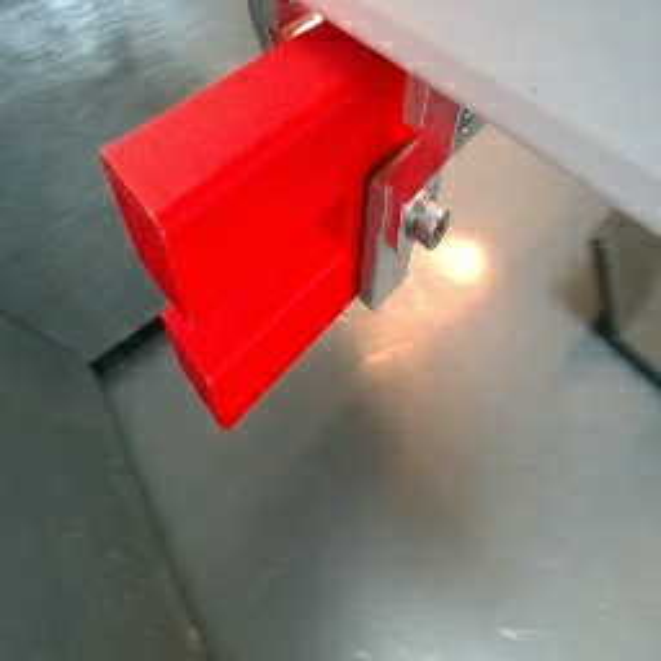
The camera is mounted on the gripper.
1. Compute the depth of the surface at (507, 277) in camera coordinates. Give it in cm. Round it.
22
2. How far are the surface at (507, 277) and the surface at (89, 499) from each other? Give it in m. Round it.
0.21
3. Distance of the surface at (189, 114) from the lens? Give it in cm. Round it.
9
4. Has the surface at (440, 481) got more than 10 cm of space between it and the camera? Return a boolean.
True
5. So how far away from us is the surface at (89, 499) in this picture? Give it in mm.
141
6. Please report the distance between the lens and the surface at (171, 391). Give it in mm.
189
